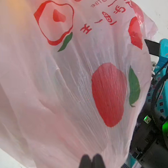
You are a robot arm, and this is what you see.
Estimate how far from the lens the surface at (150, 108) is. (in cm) 21.3 cm
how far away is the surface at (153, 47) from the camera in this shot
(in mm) 287 mm
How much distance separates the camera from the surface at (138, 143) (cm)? 20.9 cm
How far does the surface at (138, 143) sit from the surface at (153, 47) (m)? 0.143 m
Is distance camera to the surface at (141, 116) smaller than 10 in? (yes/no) yes
